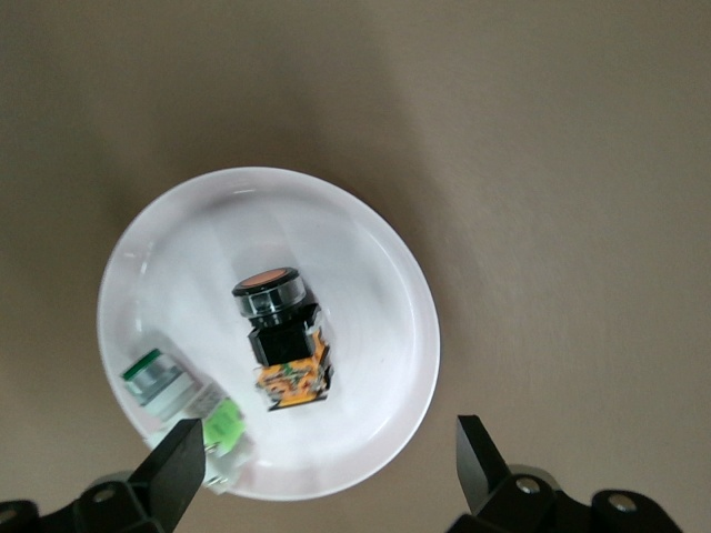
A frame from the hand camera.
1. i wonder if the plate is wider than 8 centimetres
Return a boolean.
true
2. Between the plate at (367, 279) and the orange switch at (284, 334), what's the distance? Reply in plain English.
The plate and the orange switch sit about 5.1 centimetres from each other.
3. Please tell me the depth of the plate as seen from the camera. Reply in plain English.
The image puts the plate at a depth of 22.6 centimetres.
